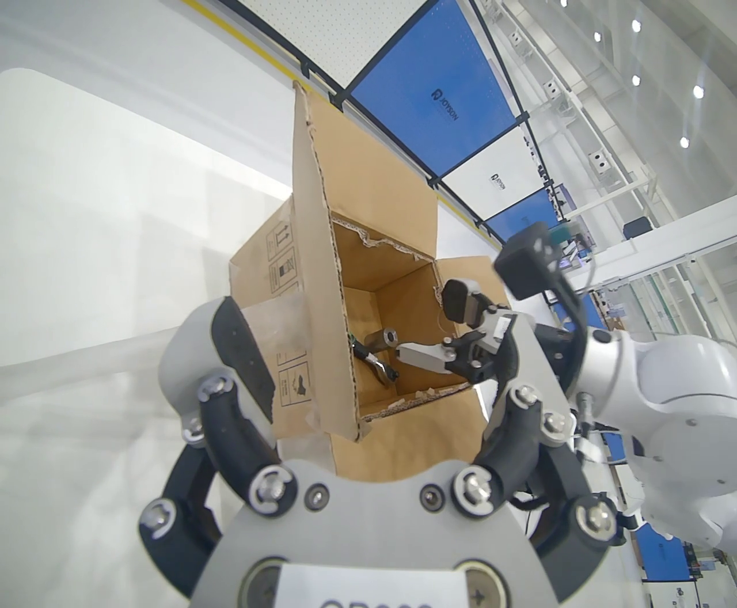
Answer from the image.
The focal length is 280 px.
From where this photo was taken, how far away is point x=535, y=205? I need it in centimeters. About 398.2 centimeters
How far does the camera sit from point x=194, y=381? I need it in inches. About 3.0 inches
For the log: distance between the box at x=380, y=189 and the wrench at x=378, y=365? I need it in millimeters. About 289 millimeters
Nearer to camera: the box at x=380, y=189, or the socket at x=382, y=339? The box
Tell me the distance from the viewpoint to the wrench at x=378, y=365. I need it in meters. About 0.490 meters
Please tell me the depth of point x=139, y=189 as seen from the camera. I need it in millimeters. About 319 millimeters
